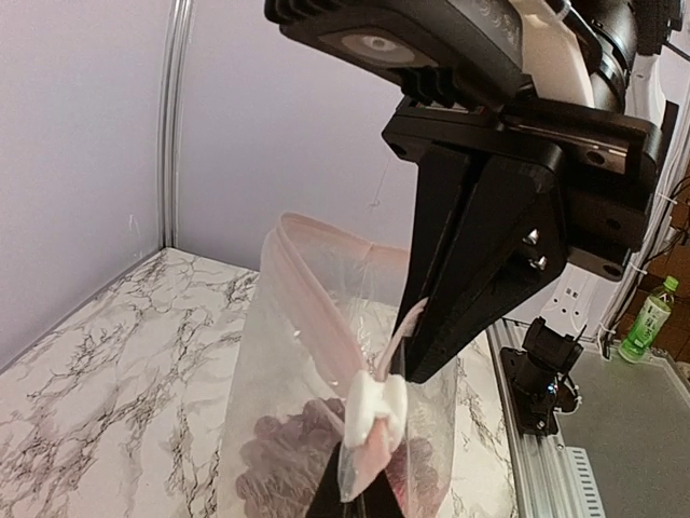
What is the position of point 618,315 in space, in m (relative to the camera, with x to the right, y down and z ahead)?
(0.595, 0.110, 0.659)

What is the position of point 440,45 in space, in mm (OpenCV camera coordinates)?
(17, -41, 58)

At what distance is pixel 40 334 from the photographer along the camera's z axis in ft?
1.409

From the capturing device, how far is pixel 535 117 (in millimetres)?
100

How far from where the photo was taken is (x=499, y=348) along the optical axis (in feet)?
2.081

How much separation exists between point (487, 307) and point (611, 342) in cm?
80.0

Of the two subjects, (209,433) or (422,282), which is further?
(209,433)

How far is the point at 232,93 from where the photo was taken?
2.042 ft

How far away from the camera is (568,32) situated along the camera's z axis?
6.9 centimetres

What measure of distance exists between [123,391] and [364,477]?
1.486ft

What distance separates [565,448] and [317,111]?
0.687m

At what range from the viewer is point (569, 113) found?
0.091 meters

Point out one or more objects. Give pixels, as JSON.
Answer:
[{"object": "white slider", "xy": [374, 408]}]

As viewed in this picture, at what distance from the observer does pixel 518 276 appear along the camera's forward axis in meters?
0.126

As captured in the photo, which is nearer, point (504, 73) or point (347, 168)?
point (504, 73)

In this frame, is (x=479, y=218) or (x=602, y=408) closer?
(x=479, y=218)

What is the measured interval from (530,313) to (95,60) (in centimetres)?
95.7

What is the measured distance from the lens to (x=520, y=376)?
51.7cm
